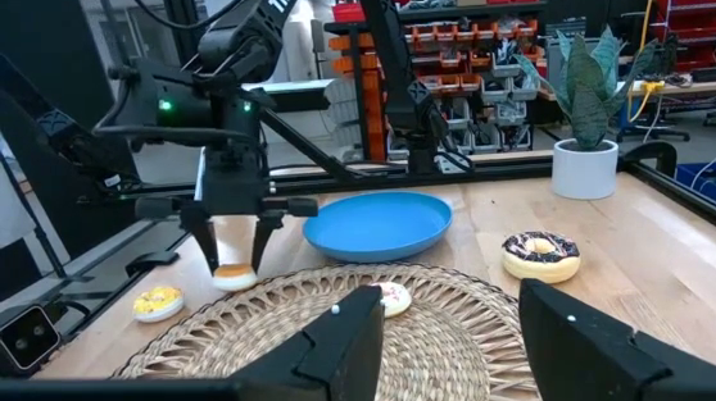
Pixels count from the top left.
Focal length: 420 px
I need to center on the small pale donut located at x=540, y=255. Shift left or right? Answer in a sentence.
The small pale donut located at x=540, y=255 lies to the gripper's right.

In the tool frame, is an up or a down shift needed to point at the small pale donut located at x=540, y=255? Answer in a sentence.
For pointing at the small pale donut located at x=540, y=255, the required vertical shift in gripper coordinates is down.

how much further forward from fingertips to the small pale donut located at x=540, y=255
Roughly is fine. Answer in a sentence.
In the pointing direction, the distance still to close between the jaws and the small pale donut located at x=540, y=255 is 12 in.

